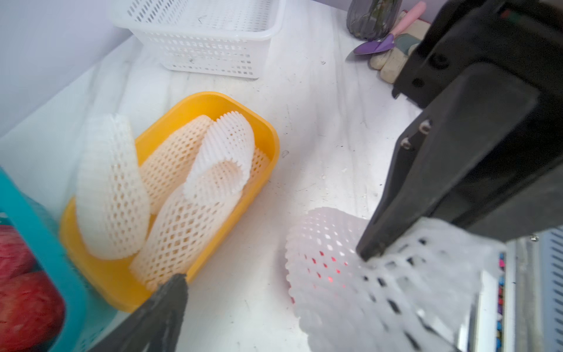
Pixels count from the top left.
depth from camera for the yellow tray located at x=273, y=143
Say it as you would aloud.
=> Twenty-six centimetres
